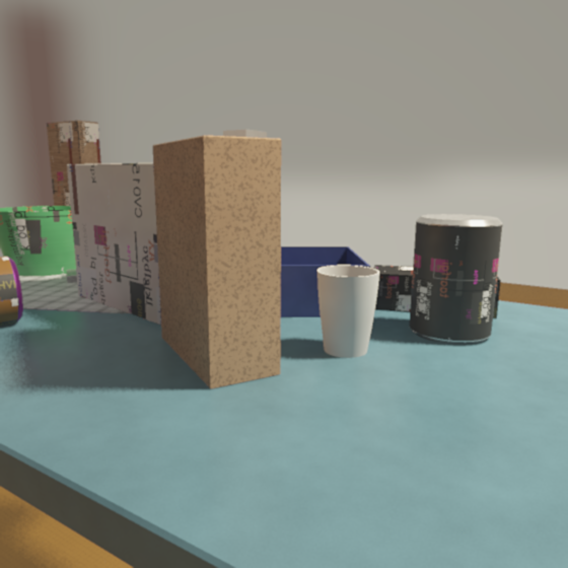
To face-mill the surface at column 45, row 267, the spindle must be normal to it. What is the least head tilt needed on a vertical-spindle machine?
75°
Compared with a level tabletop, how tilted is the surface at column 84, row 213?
90°
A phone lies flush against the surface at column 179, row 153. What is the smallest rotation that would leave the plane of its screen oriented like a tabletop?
90°
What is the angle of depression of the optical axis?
13°
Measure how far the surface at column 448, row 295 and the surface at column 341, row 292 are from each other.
10.5 cm
